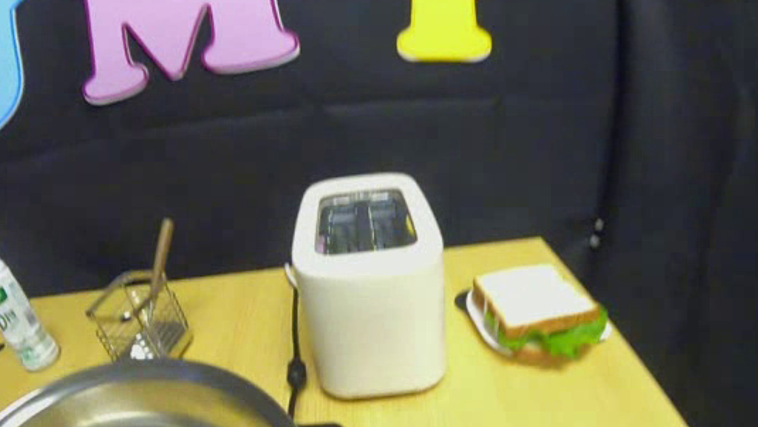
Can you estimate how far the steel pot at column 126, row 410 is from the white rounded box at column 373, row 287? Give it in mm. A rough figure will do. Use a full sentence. A string stretched from the white rounded box at column 373, row 287 to the steel pot at column 126, row 410 would measure 220 mm.
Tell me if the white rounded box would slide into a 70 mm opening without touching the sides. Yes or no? No
